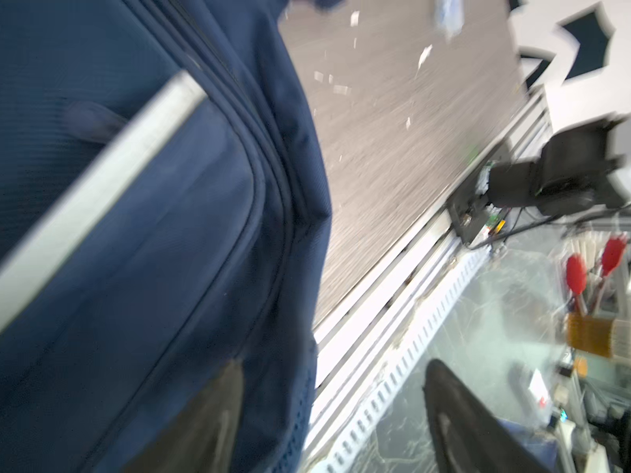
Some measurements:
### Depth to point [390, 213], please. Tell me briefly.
About 28.7 cm.

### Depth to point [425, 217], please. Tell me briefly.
About 32.1 cm.

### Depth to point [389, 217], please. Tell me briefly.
About 28.8 cm.

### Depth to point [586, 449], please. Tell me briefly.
About 59.2 cm.

